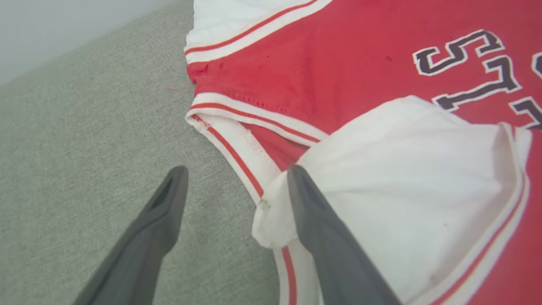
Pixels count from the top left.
From where the picture was taken, point (228, 252) is about 144mm away.
Looking through the camera, point (268, 53) is about 204mm away.
The camera depth at point (181, 29) is 245mm.
The distance between the lens and point (487, 87) is 179mm.
From point (510, 121) to point (455, 177) it is 71mm.
Of point (455, 177) and point (510, 121), the lower depth value goes to point (455, 177).
In camera coordinates, point (150, 28) has a depth of 257mm.
